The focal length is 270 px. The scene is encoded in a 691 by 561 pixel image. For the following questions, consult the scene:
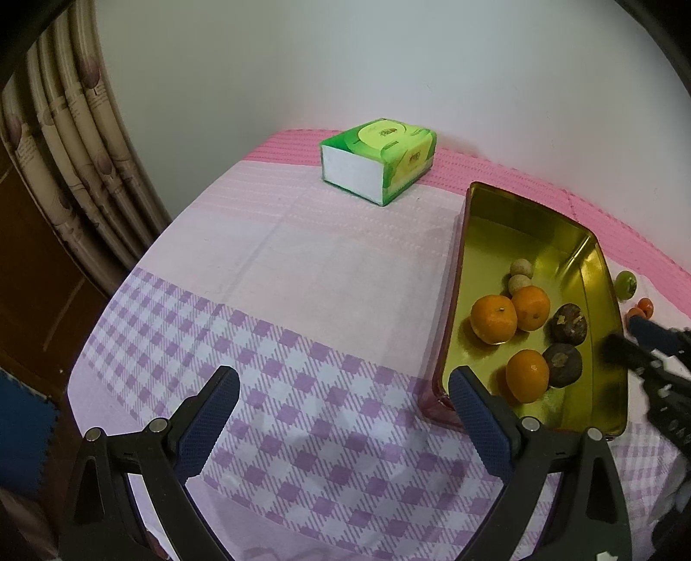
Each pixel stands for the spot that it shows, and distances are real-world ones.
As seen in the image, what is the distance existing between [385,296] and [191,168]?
2.524ft

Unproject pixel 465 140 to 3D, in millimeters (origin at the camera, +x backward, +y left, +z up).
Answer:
(-371, -209, 262)

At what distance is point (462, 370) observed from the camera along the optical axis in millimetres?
98

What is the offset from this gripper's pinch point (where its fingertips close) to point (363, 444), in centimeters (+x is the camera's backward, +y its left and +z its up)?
(-2.9, -1.4, -6.8)

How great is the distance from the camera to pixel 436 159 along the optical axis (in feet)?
1.226

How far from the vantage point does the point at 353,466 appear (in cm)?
15.1

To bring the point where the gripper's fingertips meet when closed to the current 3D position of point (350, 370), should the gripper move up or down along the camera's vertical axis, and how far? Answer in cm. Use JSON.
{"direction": "down", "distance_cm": 2.3}

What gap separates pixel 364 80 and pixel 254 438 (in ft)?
1.678

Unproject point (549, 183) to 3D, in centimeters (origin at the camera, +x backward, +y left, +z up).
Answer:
(-34.3, -37.1, 19.7)

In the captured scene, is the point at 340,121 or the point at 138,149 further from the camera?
the point at 138,149

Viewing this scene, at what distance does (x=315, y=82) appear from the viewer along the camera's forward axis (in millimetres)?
376

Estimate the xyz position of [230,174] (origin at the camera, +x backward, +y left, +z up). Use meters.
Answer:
(-0.373, 0.182, 0.191)

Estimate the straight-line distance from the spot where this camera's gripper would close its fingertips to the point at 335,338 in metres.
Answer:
0.075

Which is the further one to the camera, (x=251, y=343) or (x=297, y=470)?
(x=251, y=343)

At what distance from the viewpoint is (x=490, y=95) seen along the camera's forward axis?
0.287m

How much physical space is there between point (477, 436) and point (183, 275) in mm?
292

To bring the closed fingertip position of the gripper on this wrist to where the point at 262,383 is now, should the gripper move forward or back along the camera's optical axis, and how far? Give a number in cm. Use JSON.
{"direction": "forward", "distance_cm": 5.4}

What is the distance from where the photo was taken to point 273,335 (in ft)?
0.679

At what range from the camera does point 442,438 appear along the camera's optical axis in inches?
6.20

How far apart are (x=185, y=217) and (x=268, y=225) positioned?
0.460ft

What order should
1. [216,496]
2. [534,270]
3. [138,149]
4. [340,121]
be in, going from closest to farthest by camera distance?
[216,496], [534,270], [340,121], [138,149]

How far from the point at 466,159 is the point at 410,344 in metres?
0.348

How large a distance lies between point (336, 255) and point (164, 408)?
213mm

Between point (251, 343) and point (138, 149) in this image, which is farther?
point (138, 149)

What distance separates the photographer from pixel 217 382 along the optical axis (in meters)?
0.088

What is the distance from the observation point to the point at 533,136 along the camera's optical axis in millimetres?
303

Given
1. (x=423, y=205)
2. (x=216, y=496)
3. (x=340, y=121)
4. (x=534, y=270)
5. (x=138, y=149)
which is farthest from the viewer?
(x=138, y=149)
